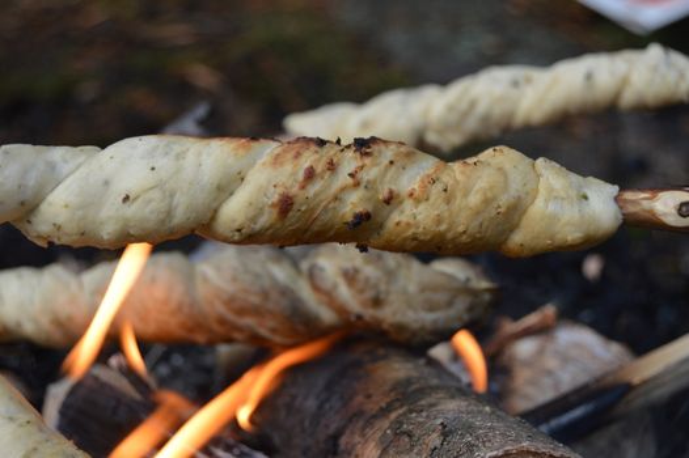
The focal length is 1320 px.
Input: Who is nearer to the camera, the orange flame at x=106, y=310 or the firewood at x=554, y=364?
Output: Looks like the orange flame.
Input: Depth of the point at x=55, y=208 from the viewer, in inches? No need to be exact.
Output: 23 in or so.
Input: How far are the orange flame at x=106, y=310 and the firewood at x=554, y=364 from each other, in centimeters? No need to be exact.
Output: About 32 cm.
